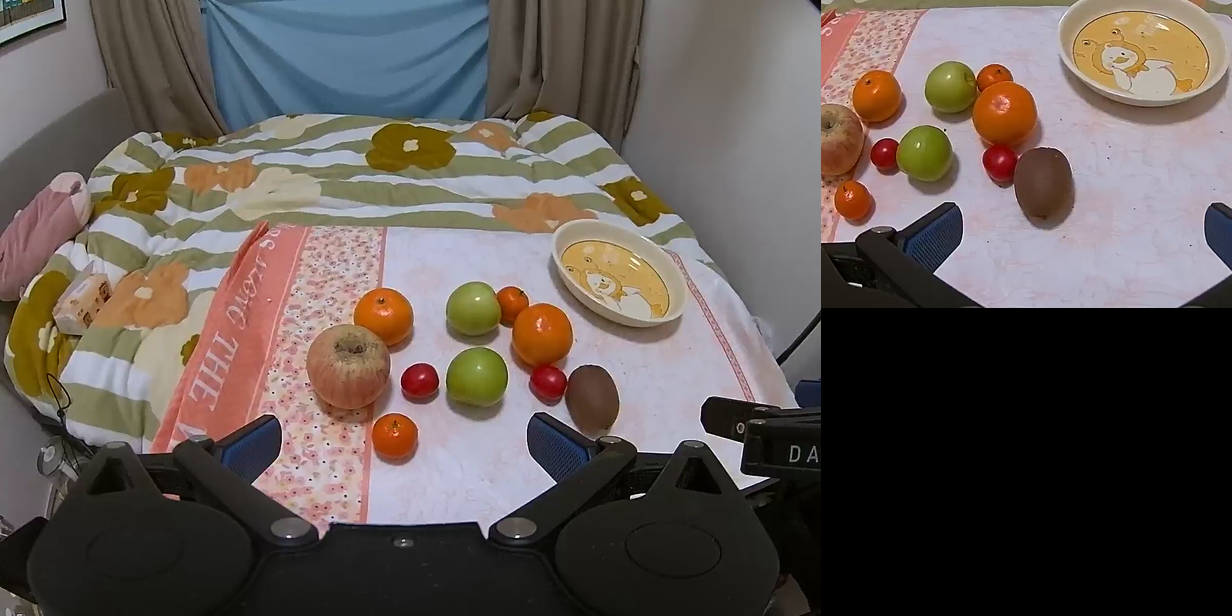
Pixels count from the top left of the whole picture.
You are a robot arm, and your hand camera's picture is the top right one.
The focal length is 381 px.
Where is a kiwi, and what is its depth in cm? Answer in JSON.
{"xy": [1043, 186], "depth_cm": 30.5}
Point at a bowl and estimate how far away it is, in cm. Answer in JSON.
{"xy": [1144, 46], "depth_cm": 44.9}
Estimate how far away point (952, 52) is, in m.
0.45
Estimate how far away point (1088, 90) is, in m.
0.41
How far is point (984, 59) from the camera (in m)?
0.44
